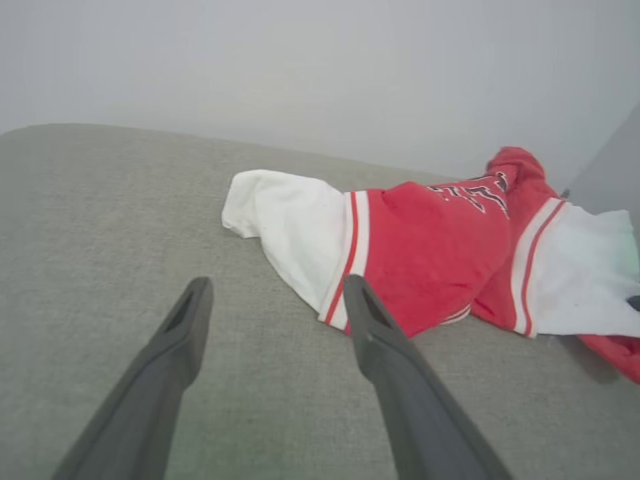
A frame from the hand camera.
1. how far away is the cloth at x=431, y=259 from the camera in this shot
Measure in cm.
22.8 centimetres.
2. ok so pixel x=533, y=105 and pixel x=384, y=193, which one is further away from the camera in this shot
Pixel x=533, y=105.
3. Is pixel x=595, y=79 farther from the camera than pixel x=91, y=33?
Yep.
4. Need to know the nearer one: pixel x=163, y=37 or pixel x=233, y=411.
Pixel x=233, y=411.
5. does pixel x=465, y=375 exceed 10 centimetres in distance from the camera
Yep.
